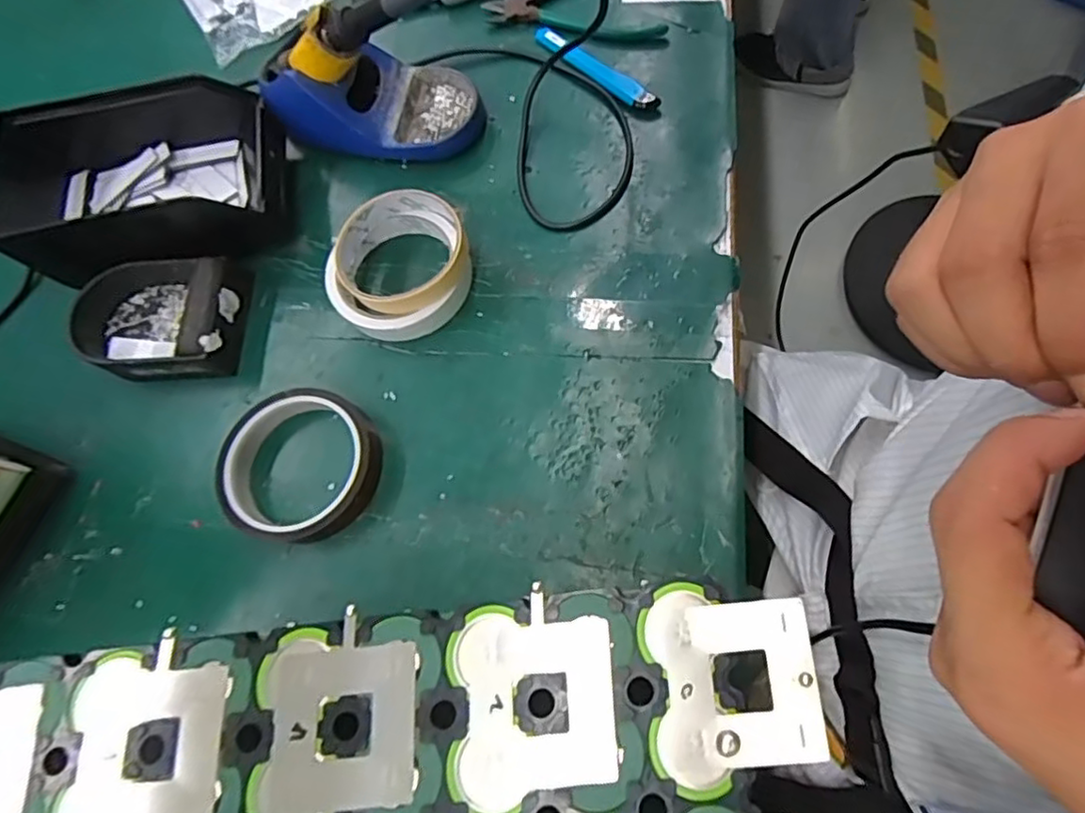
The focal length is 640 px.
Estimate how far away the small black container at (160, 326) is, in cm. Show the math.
Opposite edges: (68, 326), (246, 317)
Real span across the line of sight: about 12.0 cm
Span in the image = sqrt((246 - 68)^2 + (326 - 317)^2) = 178 px
Depth = focal length * real span / span in the image = 640 * 12.0 / 178 = 43.1 cm
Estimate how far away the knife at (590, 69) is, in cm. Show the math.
Opposite edges: (537, 28), (657, 109)
Real span across the line of sight: about 11.4 cm
Span in the image = sqrt((657 - 537)^2 + (109 - 28)^2) = 145 px
Depth = focal length * real span / span in the image = 640 * 11.4 / 145 = 50.3 cm
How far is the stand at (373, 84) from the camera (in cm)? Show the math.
Opposite edges: (280, 56), (469, 148)
Real span across the line of sight: about 15.1 cm
Span in the image = sqrt((469 - 280)^2 + (148 - 56)^2) = 210 px
Depth = focal length * real span / span in the image = 640 * 15.1 / 210 = 46.0 cm
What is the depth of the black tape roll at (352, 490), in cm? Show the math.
Opposite edges: (217, 465), (382, 465)
Real span across the line of sight: about 10.3 cm
Span in the image = 382 - 217 = 165 px
Depth = focal length * real span / span in the image = 640 * 10.3 / 165 = 40.0 cm
